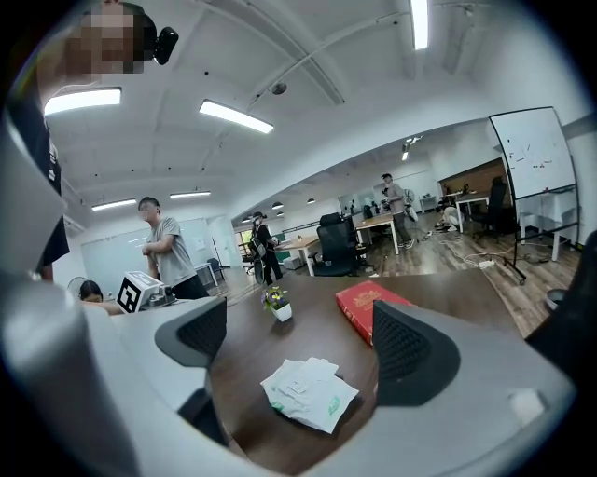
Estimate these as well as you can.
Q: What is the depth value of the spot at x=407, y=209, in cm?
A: 267 centimetres
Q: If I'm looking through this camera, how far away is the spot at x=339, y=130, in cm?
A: 257 centimetres
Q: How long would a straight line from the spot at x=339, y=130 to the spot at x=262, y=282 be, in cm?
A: 351 centimetres
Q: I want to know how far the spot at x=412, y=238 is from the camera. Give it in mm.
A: 2940 millimetres
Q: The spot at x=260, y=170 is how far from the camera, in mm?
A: 4146 millimetres
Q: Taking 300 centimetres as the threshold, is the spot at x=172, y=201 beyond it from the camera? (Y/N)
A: Y
